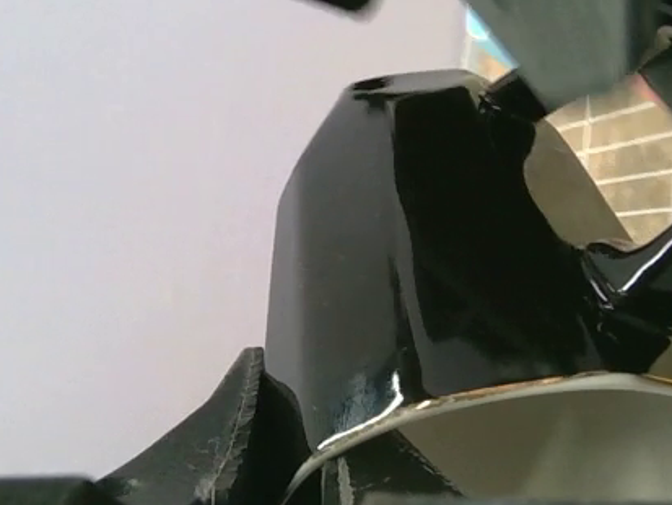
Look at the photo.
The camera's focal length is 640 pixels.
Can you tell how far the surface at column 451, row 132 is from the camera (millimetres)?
135 millimetres.
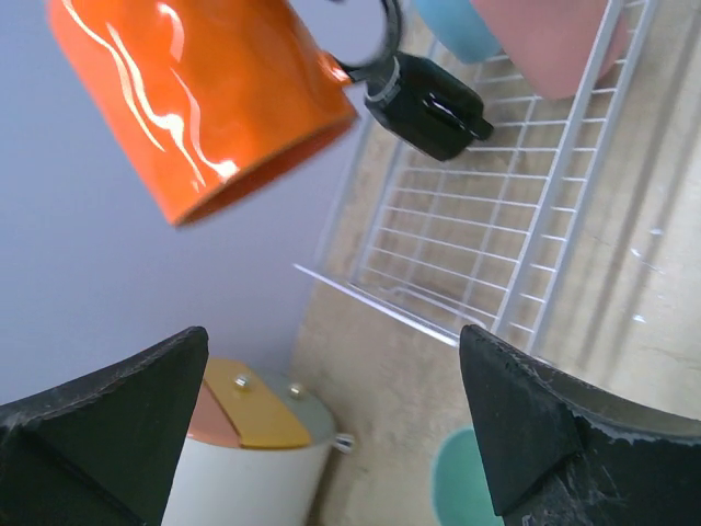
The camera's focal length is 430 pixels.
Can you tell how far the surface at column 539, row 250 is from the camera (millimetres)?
412 millimetres.
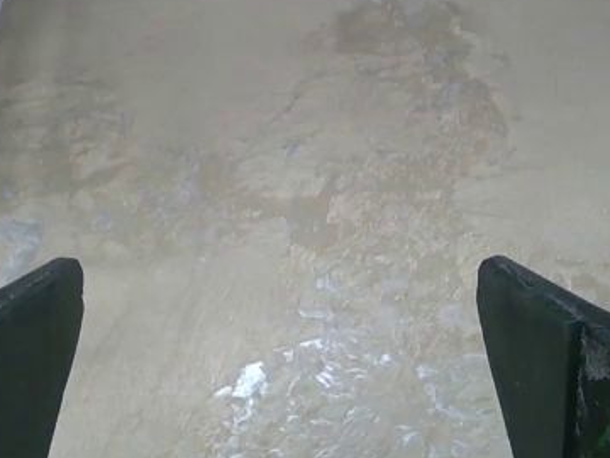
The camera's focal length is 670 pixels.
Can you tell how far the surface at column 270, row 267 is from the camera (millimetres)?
288 millimetres.
